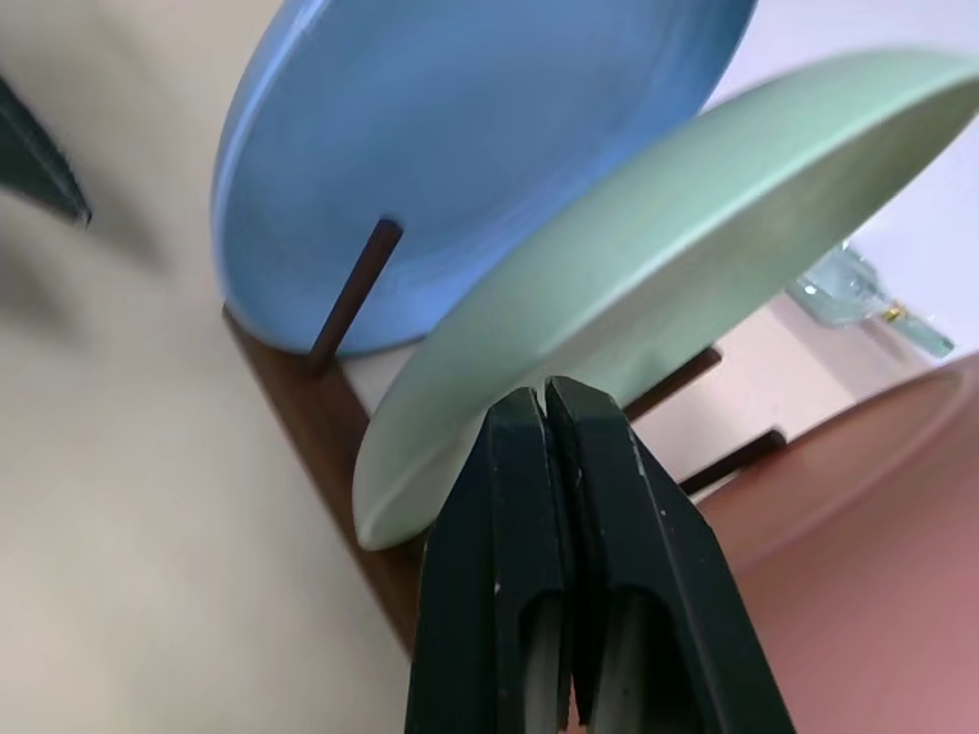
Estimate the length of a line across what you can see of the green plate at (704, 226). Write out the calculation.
Real span ≈ 13.5 cm
Edges: (353, 489), (937, 52)
Span in the image = √((937 - 353)² + (489 - 52)²) = 729 px
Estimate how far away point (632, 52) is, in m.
0.212
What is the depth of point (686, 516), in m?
0.066
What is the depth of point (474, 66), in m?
0.177
